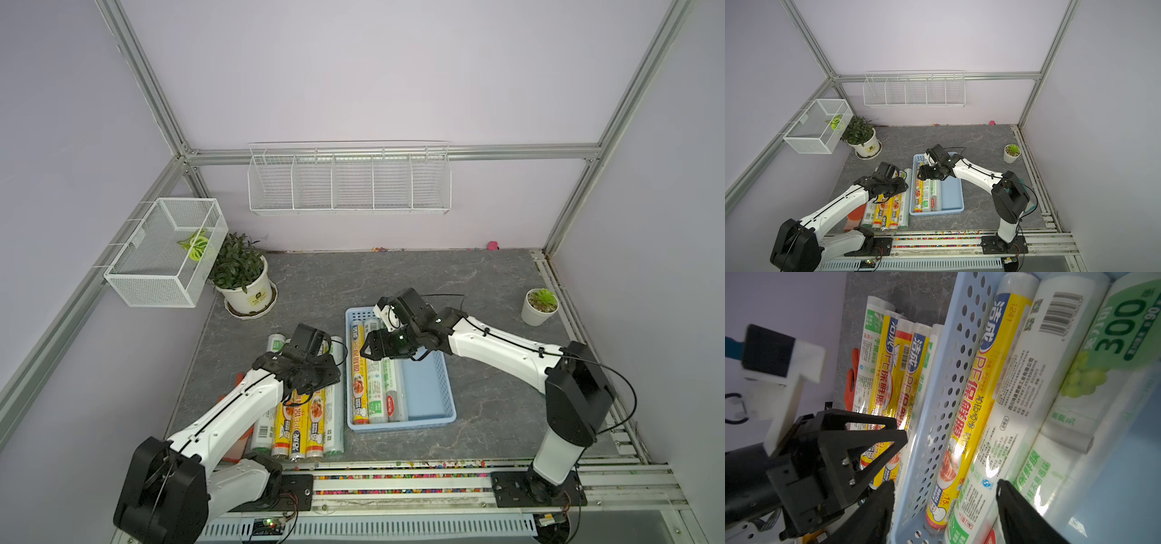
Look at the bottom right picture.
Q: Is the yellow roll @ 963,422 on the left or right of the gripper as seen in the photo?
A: right
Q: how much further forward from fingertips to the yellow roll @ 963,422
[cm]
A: ~8.9 centimetres
